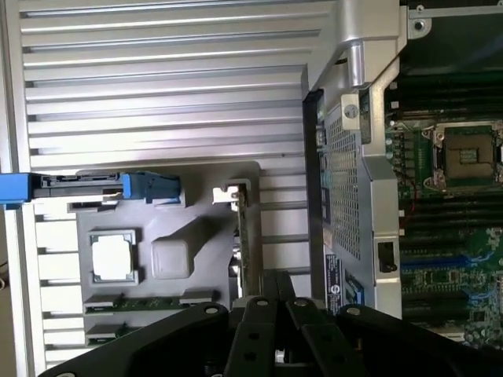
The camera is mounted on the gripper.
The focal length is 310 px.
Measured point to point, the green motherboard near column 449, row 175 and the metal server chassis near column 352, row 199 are 180 millimetres apart.
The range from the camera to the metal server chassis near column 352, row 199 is 237 millimetres.
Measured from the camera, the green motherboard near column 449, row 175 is 341 millimetres away.
